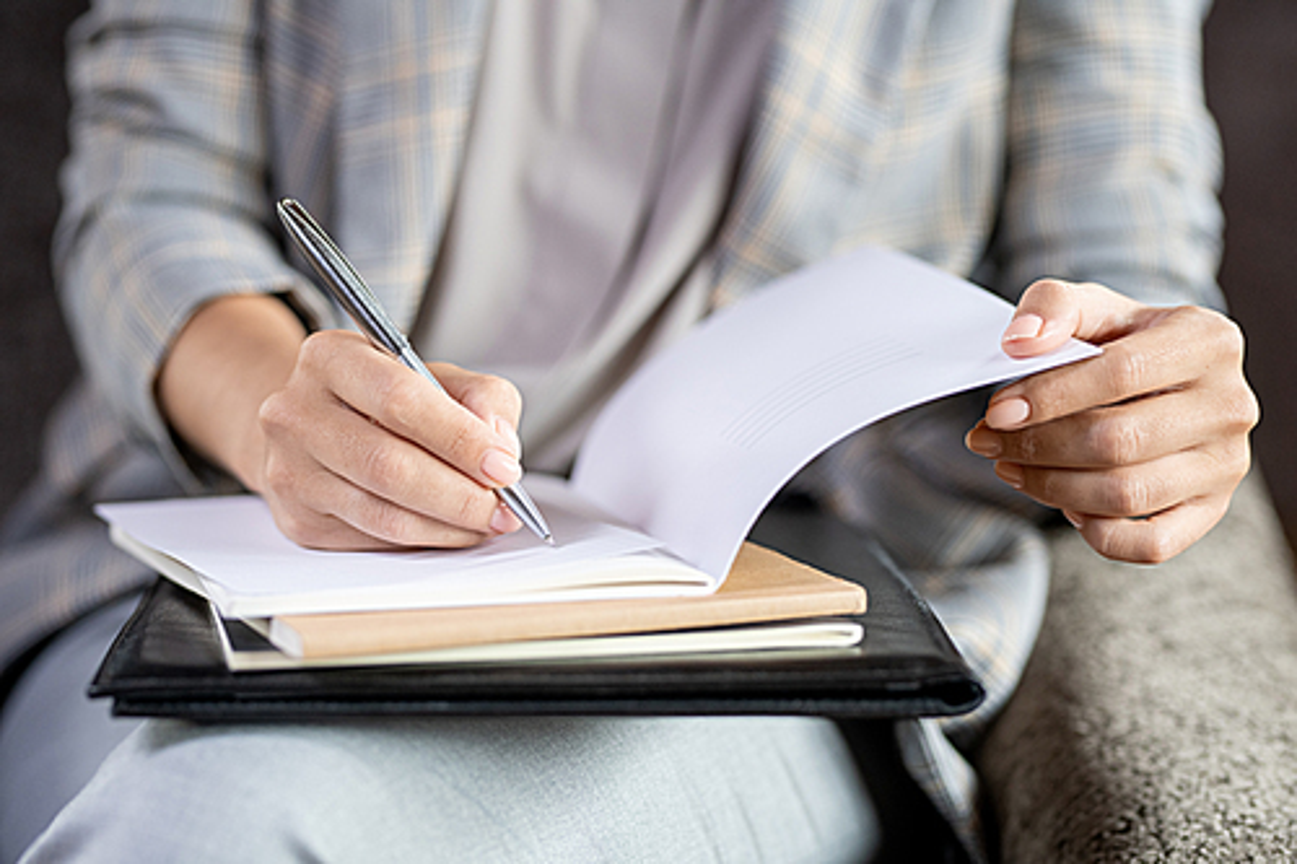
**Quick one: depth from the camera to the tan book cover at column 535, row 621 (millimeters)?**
Approximately 389 millimeters

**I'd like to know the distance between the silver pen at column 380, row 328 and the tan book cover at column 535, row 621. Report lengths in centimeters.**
Approximately 12.3 centimeters

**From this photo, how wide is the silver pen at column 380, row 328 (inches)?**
Approximately 0.4 inches

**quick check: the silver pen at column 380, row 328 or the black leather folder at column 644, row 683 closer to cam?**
The black leather folder

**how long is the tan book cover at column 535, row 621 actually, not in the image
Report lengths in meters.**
Approximately 0.179 meters

